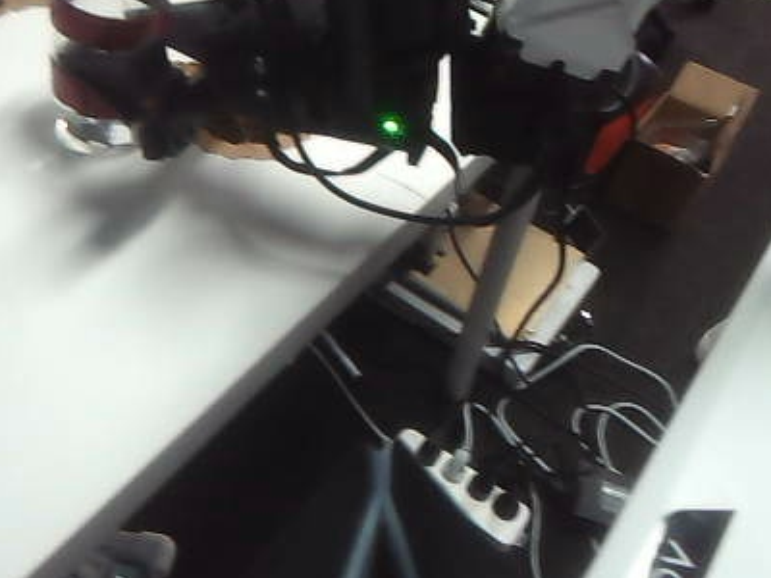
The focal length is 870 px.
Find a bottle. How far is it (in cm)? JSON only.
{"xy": [106, 0], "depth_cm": 42.4}
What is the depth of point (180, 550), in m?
1.073
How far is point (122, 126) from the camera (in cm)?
47.2
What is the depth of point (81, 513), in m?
0.389
